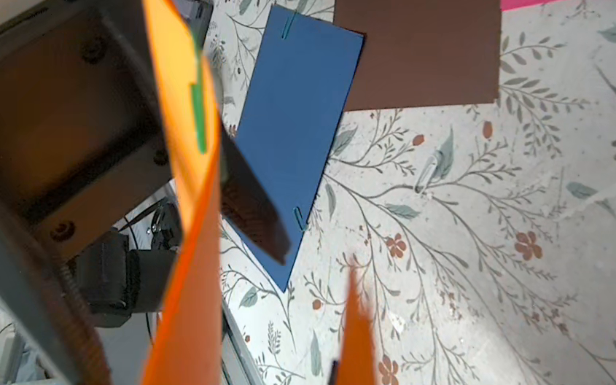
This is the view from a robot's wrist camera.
Operator: Determine whether the spot at pixel (404, 292) is positioned farther from the camera than the spot at pixel (154, 183). True or false?
Robot: true
Operator: Determine whether the spot at pixel (341, 197) is positioned farther from the camera than the spot at pixel (260, 66). True or false?
Robot: false
Operator: Determine whether the spot at pixel (321, 258) is positioned farther from the camera than the spot at pixel (73, 230). True or false?
Robot: true
Operator: Distance from the spot at pixel (321, 258) to the spot at pixel (154, 183) (mm)?
Robot: 243
Operator: Give me the depth of the spot at pixel (278, 267). I need it in mm.
Robot: 439
Operator: Distance of the spot at pixel (73, 230) relative to the spot at pixel (341, 197) (mm)?
Robot: 248
Operator: what's the real distance the spot at pixel (260, 66) to the spot at pixel (278, 267)
I need it in mm.
Robot: 185
